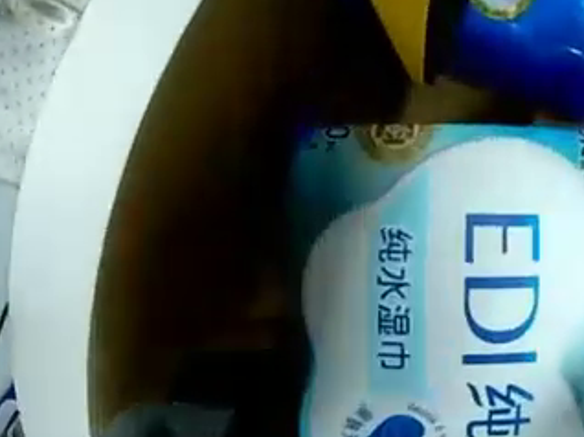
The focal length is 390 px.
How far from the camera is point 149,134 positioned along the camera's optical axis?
0.265 ft

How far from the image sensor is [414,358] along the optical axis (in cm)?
7.6

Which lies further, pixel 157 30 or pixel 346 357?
pixel 157 30

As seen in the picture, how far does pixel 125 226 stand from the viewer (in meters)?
0.085

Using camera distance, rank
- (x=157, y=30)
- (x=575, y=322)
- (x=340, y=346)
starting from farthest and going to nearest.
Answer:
(x=157, y=30)
(x=340, y=346)
(x=575, y=322)

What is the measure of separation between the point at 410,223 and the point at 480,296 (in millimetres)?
22

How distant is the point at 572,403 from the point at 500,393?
17 millimetres

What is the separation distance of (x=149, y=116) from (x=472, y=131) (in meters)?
0.072

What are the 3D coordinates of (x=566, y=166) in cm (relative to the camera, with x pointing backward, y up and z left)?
(-6.7, 1.0, -5.8)

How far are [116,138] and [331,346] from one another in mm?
167

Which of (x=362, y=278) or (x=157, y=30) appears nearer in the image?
(x=362, y=278)

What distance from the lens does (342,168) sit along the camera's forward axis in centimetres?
9.1

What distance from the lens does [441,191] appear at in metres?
0.077

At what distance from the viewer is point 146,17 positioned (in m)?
0.192

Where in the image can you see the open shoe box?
(188,179)

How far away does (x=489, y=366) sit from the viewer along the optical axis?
6.9cm

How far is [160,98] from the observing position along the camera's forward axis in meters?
0.079

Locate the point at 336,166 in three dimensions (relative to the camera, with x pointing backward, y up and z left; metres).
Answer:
(-0.092, 0.013, -0.011)
